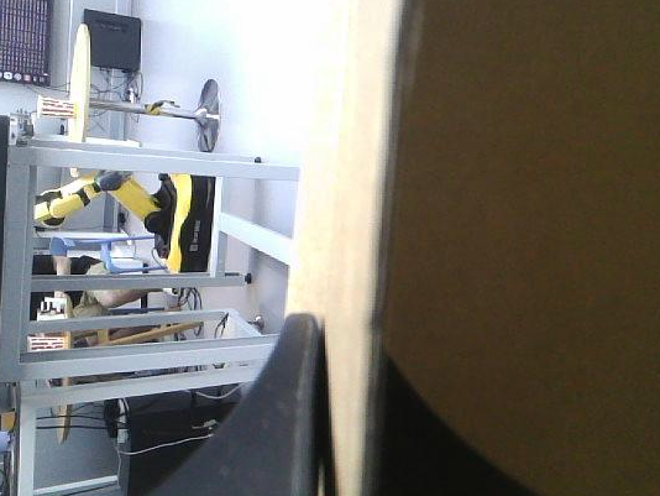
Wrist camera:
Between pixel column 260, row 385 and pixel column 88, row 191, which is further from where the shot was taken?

pixel column 88, row 191

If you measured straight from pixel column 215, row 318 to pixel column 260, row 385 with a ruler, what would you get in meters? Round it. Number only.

2.1

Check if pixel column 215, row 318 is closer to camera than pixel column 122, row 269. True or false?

True.

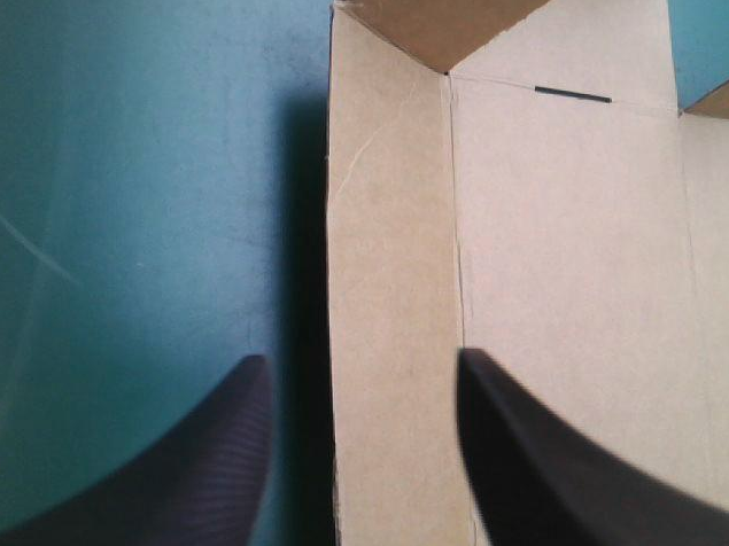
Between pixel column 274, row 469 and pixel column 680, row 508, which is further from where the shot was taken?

pixel column 274, row 469

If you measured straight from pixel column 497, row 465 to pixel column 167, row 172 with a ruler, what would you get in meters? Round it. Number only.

0.2

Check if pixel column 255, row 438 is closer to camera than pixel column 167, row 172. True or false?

True.

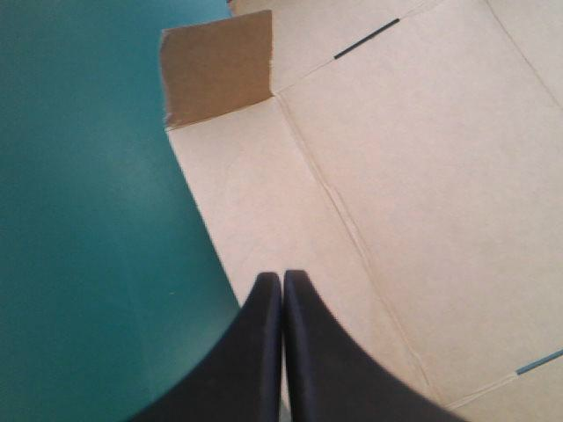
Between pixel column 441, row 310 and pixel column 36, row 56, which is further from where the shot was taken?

pixel column 36, row 56

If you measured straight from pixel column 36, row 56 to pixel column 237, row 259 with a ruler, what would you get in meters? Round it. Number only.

0.3

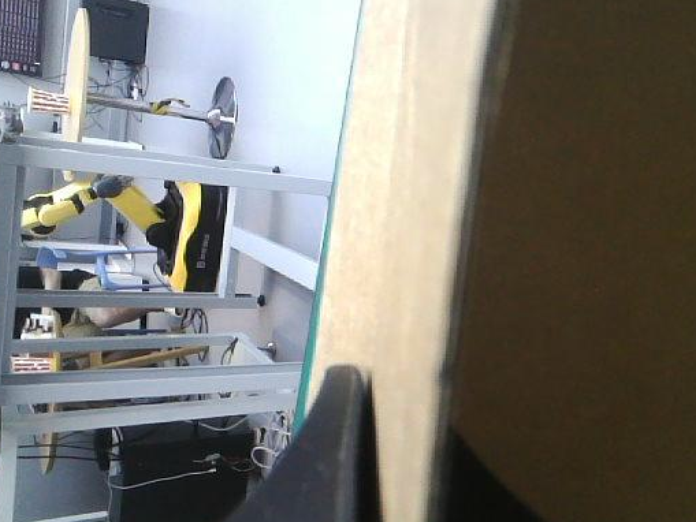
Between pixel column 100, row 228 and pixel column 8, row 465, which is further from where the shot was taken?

pixel column 100, row 228

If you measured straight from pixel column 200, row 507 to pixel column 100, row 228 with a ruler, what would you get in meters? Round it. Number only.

2.4

